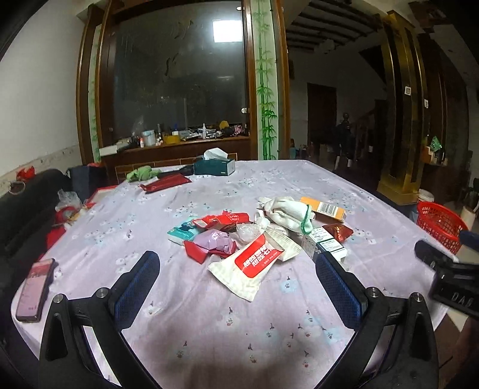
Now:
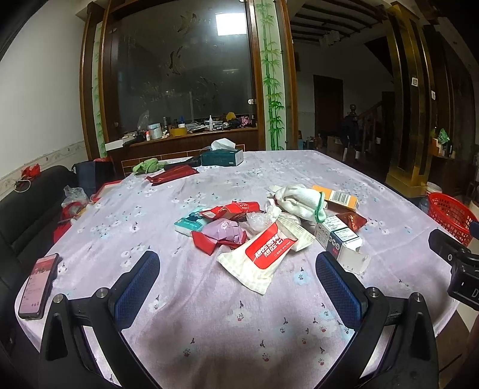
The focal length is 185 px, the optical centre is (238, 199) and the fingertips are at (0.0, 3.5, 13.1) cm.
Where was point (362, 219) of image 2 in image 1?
[348, 230]
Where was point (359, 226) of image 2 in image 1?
[345, 236]
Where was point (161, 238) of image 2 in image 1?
[154, 246]
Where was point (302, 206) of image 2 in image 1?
[289, 217]
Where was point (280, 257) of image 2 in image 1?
[267, 266]
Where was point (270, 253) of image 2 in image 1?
[257, 263]
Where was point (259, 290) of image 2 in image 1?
[247, 297]
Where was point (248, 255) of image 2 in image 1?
[237, 264]
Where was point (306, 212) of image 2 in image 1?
[293, 224]
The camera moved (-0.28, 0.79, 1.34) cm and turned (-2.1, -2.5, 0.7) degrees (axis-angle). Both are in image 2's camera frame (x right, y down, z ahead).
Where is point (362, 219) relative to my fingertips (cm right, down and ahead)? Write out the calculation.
Same point in image 1: (348, 230)
Lens distortion: too large to triangulate
Estimated depth ≈ 24.1 cm
Right of the camera ≈ 19.5 cm
Down from the camera ≈ 3.2 cm
From the fingertips = (right, down, depth) − fingertips = (19.5, 3.2, 24.1) − (0.0, 3.5, 13.1) = (19.5, -0.3, 11.0) cm
Would closing now pinch that exact spot? no
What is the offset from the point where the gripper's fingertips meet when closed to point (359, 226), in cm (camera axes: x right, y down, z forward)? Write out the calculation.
Same point in image 1: (345, 236)
Lens distortion: too large to triangulate
Estimated depth ≈ 23.4 cm
Right of the camera ≈ 18.3 cm
Down from the camera ≈ 4.0 cm
From the fingertips = (right, down, depth) − fingertips = (18.3, 4.0, 23.4) − (0.0, 3.5, 13.1) = (18.3, 0.5, 10.3) cm
Would closing now pinch that exact spot? no
